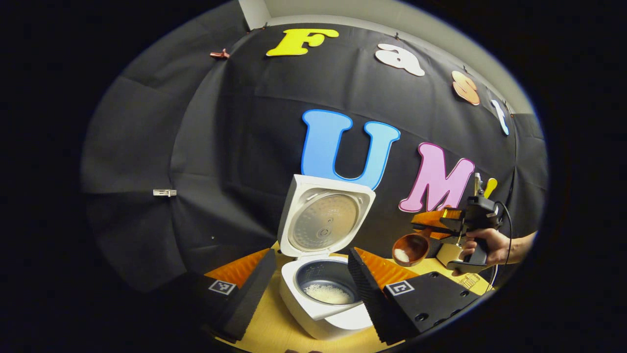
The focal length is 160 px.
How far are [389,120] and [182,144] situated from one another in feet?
2.487

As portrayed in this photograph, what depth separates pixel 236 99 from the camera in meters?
0.488

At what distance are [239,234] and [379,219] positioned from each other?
621mm

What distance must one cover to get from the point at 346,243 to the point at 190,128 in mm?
733

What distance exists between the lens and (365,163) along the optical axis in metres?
0.505

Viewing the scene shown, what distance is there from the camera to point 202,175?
0.521 m

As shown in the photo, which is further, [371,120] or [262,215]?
[262,215]

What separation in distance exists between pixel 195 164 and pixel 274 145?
0.337 metres

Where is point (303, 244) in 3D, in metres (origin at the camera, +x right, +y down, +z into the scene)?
(-0.024, 0.188, 0.372)

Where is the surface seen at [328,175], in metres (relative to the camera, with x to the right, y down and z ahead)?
(0.054, -0.017, 0.521)

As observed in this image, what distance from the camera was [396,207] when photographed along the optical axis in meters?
0.536

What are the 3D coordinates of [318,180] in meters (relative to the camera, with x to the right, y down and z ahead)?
(0.012, 0.001, 0.322)

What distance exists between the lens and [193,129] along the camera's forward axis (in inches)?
17.68

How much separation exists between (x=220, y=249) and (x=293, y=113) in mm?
746

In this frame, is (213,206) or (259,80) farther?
(213,206)

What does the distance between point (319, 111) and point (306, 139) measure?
4.73 inches

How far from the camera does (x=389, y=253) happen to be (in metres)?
0.618

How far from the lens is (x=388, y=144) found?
476 millimetres

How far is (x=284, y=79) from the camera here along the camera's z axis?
457 mm

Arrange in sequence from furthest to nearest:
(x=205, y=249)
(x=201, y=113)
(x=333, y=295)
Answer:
(x=205, y=249) > (x=201, y=113) > (x=333, y=295)

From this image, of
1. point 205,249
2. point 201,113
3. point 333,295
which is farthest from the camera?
point 205,249

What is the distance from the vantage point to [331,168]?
0.515 m
